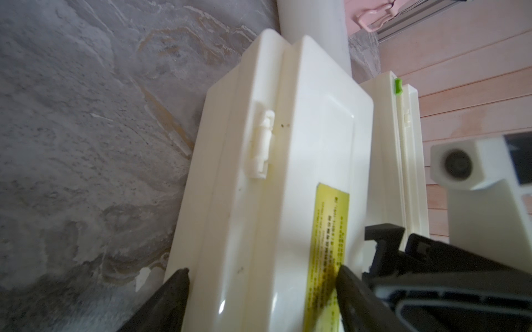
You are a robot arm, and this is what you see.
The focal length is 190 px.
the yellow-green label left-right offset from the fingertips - right: 36 millimetres
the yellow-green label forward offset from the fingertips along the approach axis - 15 millimetres
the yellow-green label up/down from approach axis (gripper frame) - up: 29 millimetres
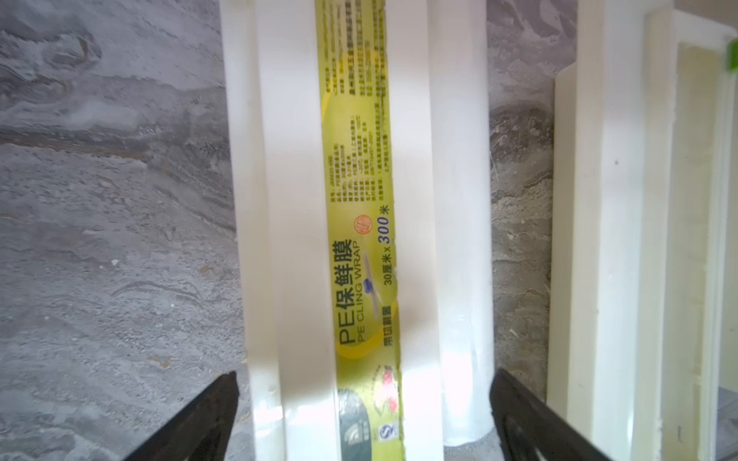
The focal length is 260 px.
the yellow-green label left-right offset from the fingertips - left: 4 millimetres
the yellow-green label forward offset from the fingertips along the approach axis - 42 millimetres
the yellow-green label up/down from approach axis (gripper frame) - up: 100 millimetres
